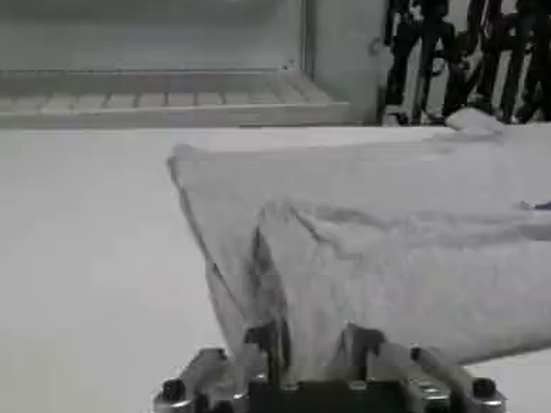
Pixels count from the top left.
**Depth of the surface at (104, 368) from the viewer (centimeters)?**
22.9

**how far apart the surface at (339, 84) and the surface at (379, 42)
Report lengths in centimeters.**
20.3

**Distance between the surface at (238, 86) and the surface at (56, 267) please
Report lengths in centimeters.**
87.7

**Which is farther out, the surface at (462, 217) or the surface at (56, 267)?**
surface at (462, 217)

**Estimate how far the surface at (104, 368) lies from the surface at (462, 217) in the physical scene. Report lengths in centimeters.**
27.0

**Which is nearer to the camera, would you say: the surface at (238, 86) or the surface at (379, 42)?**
surface at (379, 42)

